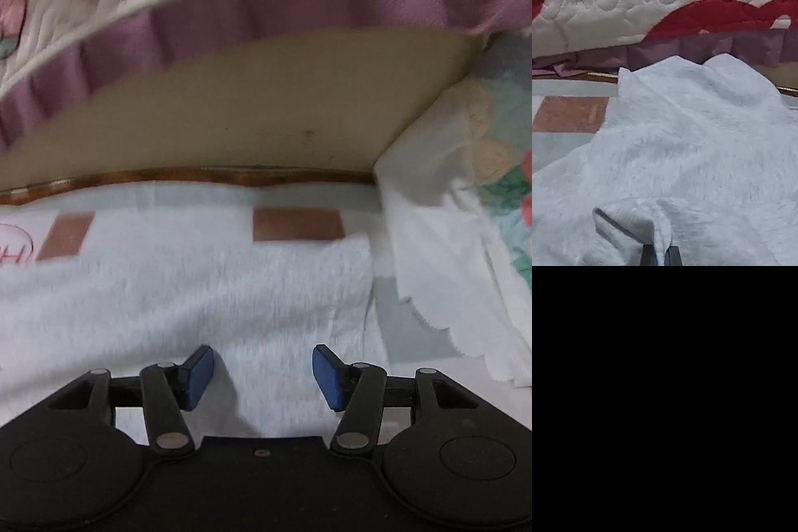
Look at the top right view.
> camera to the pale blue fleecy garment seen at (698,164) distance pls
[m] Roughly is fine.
Around 0.24 m.
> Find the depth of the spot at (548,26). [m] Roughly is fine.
Around 0.35 m.
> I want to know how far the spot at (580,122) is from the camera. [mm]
Around 300 mm.
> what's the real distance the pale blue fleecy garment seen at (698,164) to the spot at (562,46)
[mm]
Around 224 mm.
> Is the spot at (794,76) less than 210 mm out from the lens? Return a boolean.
False
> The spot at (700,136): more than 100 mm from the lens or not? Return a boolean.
True
